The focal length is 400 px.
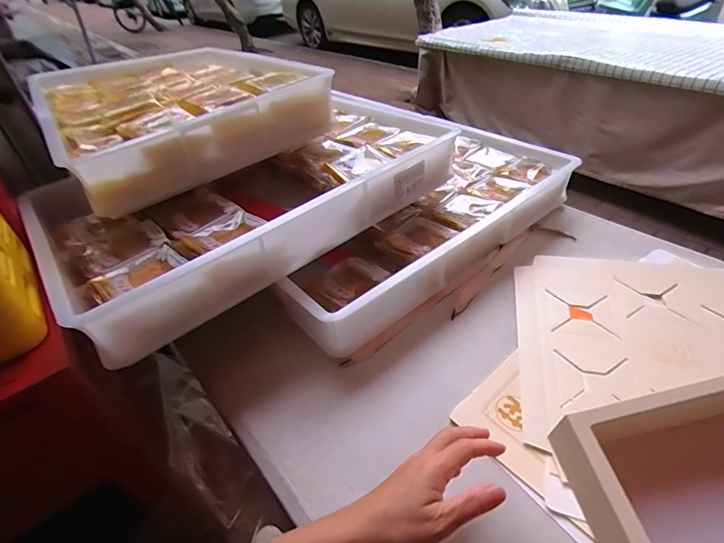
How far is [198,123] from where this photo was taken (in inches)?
21.95

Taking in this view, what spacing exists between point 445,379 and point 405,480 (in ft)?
0.711

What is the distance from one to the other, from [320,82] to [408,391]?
482 millimetres

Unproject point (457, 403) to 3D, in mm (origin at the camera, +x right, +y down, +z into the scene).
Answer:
(119, 164, 498)

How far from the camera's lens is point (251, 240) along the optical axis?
1.556ft

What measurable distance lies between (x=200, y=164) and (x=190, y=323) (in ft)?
0.801

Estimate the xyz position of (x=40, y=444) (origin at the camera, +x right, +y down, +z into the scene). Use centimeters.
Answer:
(-33.0, 17.8, 41.1)

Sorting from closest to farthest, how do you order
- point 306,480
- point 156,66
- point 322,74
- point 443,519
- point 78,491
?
1. point 443,519
2. point 306,480
3. point 78,491
4. point 322,74
5. point 156,66

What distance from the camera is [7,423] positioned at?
386 millimetres

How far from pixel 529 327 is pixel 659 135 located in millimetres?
1959

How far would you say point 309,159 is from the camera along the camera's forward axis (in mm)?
683

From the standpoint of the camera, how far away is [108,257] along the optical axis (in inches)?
21.36

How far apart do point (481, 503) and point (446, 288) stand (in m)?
0.378

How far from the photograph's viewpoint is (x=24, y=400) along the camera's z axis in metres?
0.388

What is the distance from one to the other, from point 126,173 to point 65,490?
0.402m

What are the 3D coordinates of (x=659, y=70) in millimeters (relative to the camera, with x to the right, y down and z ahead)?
(1372, -925, 1842)

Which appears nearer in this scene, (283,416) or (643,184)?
(283,416)

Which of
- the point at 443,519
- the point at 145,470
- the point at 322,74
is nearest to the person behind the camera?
the point at 443,519

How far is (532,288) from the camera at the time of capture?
0.627 m

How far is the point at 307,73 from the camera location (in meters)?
0.665

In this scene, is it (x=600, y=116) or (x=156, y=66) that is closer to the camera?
(x=156, y=66)

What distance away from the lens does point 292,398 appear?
51.1 centimetres

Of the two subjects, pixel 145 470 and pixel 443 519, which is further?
pixel 145 470
